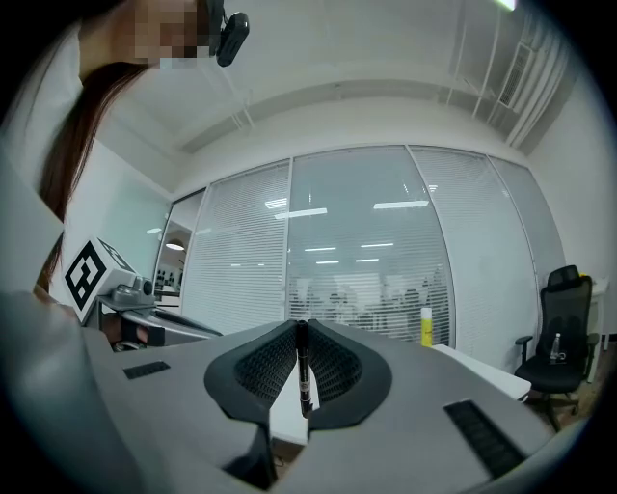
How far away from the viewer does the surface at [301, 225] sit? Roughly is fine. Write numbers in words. One thousand forty-four millimetres
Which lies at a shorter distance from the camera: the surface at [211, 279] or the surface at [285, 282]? The surface at [285, 282]
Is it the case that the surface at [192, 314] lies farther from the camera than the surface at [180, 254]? No
